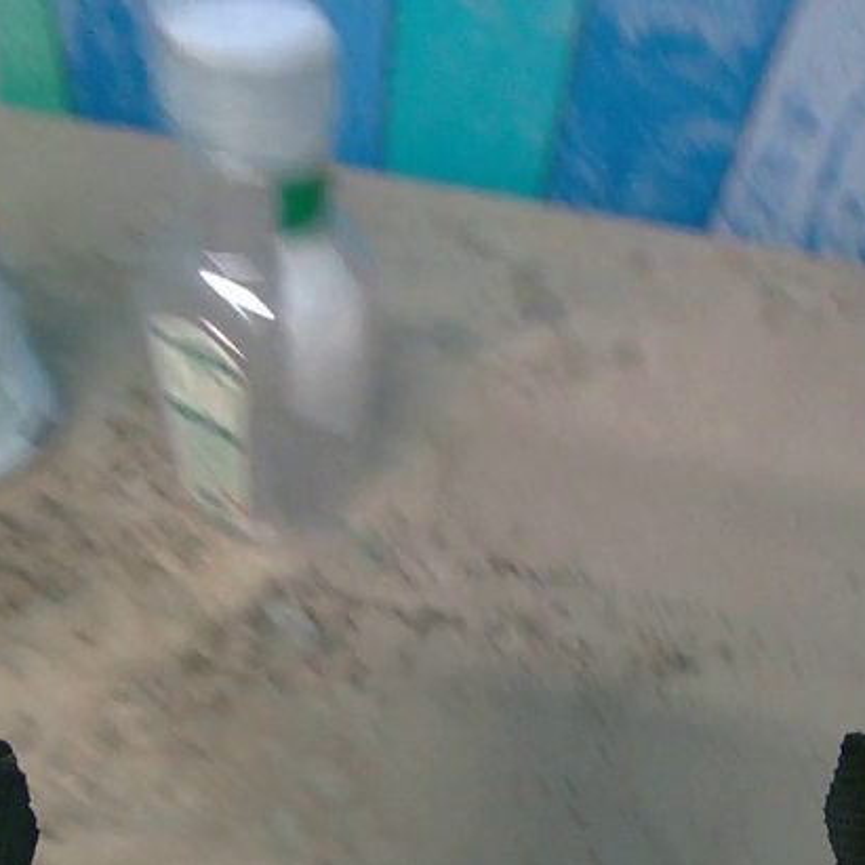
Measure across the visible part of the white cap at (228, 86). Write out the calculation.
Actual span: about 4.0 cm
Opposite edges: (161, 86), (337, 86)
Apparent span = 337 - 161 = 176 px
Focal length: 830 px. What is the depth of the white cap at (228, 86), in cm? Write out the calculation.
Depth = focal length * actual span / apparent span = 830 * 4.0 / 176 = 18.9 cm
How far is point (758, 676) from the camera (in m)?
0.274
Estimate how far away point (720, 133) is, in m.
0.428
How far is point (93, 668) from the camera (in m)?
0.254
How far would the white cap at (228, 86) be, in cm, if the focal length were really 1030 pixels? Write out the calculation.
Depth = focal length * actual span / apparent span = 1030 * 4.0 / 176 = 23.4 cm
